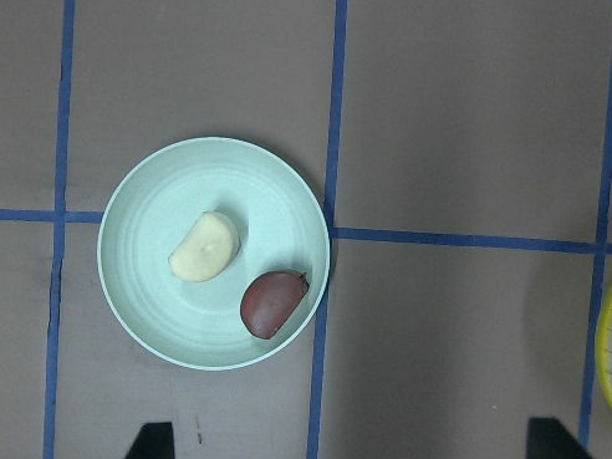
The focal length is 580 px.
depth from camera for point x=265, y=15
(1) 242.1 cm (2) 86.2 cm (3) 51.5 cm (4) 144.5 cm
3
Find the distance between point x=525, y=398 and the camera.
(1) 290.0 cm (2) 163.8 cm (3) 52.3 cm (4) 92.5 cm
3
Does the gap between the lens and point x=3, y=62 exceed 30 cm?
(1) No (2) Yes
2
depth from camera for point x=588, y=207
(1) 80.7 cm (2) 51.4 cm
2
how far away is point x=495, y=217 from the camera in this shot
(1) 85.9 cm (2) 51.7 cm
2
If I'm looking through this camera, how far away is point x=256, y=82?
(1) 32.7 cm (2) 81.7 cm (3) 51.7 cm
3
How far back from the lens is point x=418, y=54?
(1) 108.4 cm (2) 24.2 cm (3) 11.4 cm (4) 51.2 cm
4
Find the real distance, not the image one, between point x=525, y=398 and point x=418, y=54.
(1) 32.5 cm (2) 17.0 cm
1
